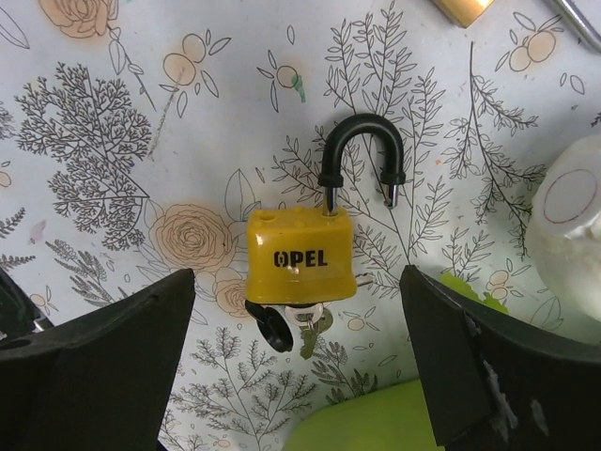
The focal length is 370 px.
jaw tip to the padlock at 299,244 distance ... 0.013 metres
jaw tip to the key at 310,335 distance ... 0.068 metres
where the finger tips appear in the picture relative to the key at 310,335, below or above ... above
